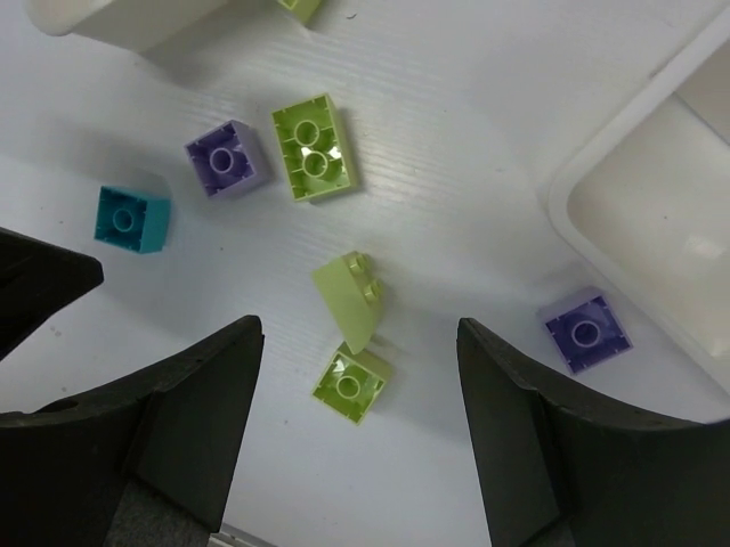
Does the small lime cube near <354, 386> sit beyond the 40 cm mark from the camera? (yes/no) No
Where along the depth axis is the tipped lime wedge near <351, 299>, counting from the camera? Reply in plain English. Estimated at 22.2 cm.
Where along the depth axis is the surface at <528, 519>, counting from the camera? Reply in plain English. It's 8.0 cm away.
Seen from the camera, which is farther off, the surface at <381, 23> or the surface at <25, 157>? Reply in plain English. The more distant is the surface at <25, 157>.
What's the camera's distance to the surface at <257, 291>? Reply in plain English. Roughly 26.3 cm from the viewpoint.
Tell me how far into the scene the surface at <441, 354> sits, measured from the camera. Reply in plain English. It's about 25.0 cm away.
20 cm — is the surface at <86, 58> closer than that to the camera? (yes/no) No
